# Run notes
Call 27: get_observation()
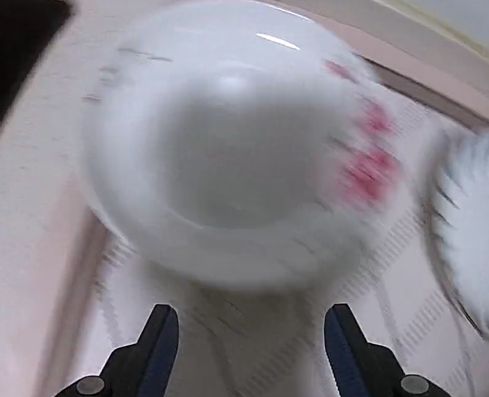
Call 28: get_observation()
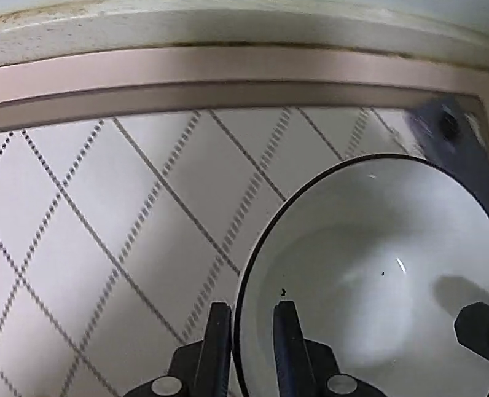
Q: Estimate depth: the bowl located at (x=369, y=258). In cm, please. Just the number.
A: 15.6
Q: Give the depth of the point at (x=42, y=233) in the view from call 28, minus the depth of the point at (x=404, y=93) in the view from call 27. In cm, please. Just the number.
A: -10.5
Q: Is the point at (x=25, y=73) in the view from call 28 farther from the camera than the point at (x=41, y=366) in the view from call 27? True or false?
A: true
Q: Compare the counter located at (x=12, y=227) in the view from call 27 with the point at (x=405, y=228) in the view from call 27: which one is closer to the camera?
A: counter located at (x=12, y=227) in the view from call 27
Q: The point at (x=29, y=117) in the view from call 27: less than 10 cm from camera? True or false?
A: false
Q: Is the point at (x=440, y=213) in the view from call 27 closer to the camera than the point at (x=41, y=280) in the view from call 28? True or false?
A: false
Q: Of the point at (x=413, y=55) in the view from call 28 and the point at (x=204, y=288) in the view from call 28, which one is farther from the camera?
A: point at (x=413, y=55) in the view from call 28
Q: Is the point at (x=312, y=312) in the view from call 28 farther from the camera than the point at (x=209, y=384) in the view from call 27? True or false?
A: false
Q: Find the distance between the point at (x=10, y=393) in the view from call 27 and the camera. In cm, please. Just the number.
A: 19.8
